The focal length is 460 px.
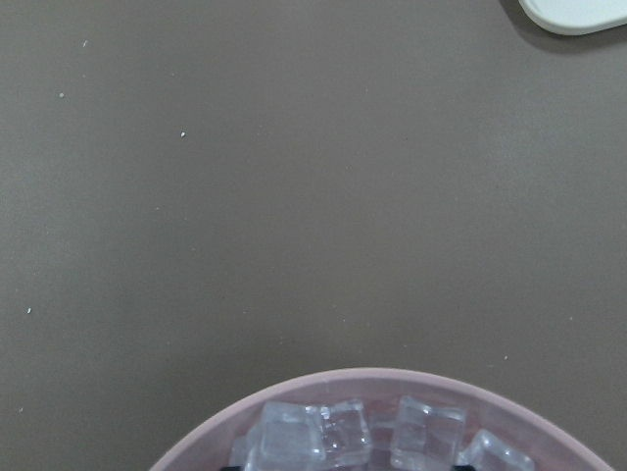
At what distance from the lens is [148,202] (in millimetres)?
313

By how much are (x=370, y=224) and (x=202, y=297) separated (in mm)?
113

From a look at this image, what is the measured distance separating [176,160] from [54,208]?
9.3 centimetres

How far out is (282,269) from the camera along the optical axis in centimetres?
28.0

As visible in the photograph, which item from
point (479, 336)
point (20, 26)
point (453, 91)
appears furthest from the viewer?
point (20, 26)

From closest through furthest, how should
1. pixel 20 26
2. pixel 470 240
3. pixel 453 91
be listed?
pixel 470 240 → pixel 453 91 → pixel 20 26

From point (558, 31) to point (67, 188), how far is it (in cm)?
36.7

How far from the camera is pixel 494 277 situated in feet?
0.853

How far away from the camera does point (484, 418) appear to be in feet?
0.567

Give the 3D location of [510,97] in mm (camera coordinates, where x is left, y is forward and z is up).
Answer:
(-133, 307, 95)

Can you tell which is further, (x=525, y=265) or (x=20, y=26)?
(x=20, y=26)

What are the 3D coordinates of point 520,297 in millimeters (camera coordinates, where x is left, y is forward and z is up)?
(-115, 253, -33)

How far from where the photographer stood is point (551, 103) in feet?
0.987

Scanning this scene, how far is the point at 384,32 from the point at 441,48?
0.045 meters

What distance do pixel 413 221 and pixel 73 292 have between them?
22.1cm

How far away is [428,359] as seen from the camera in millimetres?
246

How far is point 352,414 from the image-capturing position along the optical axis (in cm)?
18.0

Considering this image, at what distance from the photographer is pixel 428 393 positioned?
0.582 feet

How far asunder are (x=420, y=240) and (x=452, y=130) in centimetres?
8.3

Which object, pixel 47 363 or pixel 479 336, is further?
pixel 47 363

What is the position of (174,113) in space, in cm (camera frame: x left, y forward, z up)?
(10.4, 34.2, 9.3)

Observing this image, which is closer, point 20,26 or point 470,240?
point 470,240

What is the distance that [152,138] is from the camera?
1.099 ft
